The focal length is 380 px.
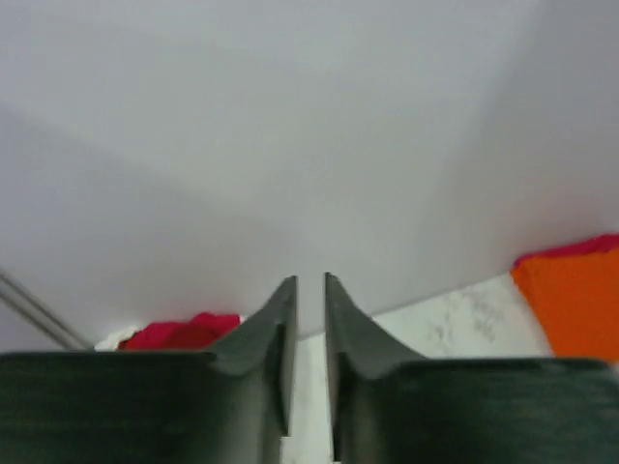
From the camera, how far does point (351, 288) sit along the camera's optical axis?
77.0 centimetres

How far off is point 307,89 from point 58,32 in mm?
311

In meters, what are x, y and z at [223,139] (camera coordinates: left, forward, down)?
(0.134, 0.556, -0.138)

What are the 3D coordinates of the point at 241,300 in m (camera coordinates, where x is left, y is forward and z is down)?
(0.147, 0.757, 0.133)

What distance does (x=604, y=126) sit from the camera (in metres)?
0.609

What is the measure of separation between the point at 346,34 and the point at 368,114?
0.114m

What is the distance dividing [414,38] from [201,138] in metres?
0.326

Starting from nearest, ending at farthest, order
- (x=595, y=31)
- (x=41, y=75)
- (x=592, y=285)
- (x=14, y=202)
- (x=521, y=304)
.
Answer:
(x=41, y=75)
(x=595, y=31)
(x=14, y=202)
(x=592, y=285)
(x=521, y=304)

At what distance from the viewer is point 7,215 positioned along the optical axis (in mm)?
589

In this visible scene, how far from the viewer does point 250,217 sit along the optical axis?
2.110 ft

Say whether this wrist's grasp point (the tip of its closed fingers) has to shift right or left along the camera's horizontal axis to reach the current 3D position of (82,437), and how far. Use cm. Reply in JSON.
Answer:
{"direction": "left", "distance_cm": 1.7}

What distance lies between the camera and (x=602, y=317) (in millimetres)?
613

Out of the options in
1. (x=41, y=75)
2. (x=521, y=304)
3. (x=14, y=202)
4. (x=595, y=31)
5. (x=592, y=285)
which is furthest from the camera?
(x=521, y=304)

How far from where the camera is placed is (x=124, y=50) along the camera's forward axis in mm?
472

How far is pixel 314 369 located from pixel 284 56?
581 mm

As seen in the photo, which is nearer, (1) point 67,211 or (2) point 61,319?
(1) point 67,211

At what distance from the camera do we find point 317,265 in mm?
724

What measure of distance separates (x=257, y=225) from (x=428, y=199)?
301 mm

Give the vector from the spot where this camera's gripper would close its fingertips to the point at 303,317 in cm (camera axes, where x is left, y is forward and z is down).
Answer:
(2.3, 65.9, 16.1)

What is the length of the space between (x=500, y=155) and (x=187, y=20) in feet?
1.669

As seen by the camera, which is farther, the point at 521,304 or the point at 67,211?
the point at 521,304

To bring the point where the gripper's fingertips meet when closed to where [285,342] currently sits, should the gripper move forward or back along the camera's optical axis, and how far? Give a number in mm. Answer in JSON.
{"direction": "back", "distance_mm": 58}

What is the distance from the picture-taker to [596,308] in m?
0.623

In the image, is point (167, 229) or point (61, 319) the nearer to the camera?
point (167, 229)

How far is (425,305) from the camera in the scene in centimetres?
79.9

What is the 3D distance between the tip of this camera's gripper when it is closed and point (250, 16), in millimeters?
436

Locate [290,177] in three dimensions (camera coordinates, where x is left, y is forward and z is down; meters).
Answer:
(0.039, 0.605, -0.089)
